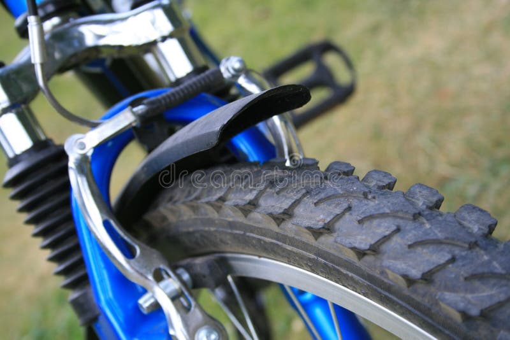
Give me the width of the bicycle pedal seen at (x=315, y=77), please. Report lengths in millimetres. approximately 83 millimetres
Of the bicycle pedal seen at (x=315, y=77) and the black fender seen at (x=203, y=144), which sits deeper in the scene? the bicycle pedal
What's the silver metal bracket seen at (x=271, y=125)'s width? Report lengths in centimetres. approximately 1.7 centimetres
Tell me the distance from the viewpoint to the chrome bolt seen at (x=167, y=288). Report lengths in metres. approximately 0.408 metres
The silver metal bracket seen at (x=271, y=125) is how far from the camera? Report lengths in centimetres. approximately 43.3 centimetres
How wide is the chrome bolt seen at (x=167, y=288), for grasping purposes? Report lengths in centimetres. approximately 1.1 centimetres
